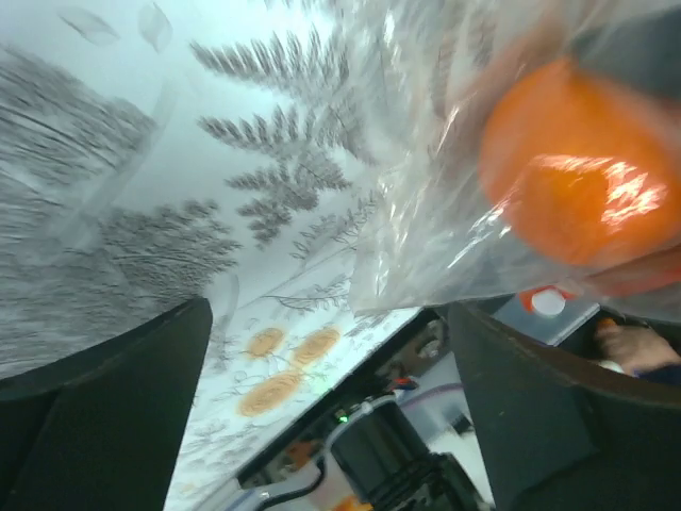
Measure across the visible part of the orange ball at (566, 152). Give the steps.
Actual size ~ 7.0 cm
Opposite edges: (520, 82), (636, 258)
Apparent size = sqrt((636 - 520)**2 + (258 - 82)**2) = 211 px
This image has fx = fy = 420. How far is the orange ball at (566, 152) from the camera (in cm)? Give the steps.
Depth = focal length * actual size / apparent size = 420 * 7.0 / 211 = 13.9 cm
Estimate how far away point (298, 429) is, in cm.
30.7
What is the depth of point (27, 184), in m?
0.09
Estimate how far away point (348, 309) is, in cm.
21.7
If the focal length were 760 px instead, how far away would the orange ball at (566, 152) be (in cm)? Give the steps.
Depth = focal length * actual size / apparent size = 760 * 7.0 / 211 = 25.2 cm
